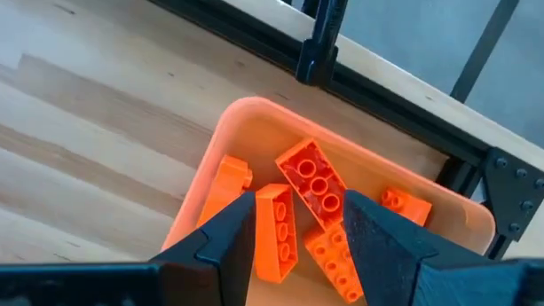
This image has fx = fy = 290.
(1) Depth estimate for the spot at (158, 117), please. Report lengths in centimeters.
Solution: 21.9
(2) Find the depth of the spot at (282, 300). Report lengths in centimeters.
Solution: 25.1
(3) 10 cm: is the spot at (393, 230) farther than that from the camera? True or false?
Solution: false
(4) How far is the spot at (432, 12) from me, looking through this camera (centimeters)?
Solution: 108.2
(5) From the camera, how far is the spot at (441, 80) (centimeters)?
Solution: 112.3
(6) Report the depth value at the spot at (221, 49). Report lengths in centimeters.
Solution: 21.5
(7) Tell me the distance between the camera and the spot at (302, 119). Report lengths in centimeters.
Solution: 15.9
